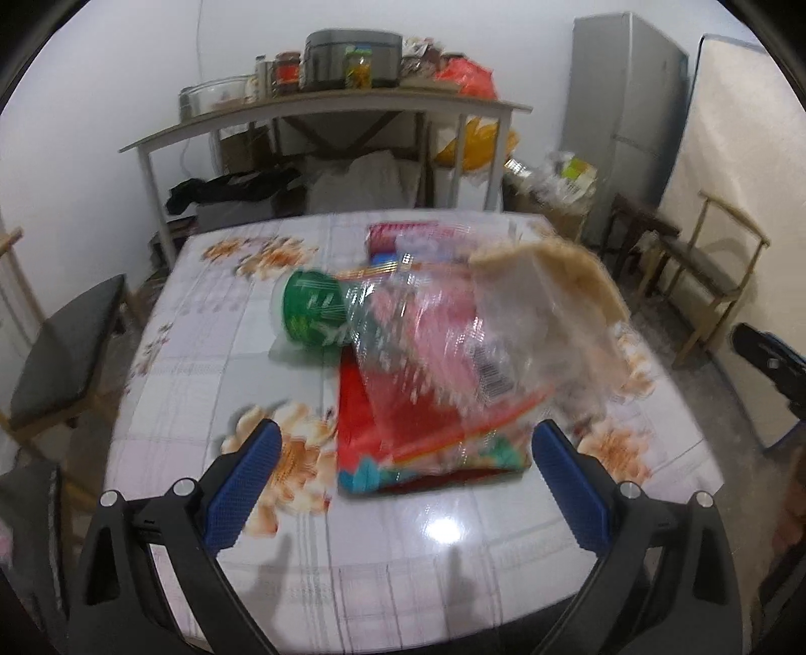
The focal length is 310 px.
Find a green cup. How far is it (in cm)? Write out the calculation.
Location: (306, 299)
Opposite edges: (309, 271), (311, 345)
Apparent size = √((311 − 309)² + (345 − 271)²) = 74 px
True size ≈ 6.4 cm
Depth = focal length × true size / apparent size = 310 × 6.4 / 74 = 26.8 cm
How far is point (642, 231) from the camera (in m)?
1.02
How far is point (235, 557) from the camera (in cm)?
14.4
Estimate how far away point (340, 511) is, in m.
0.18
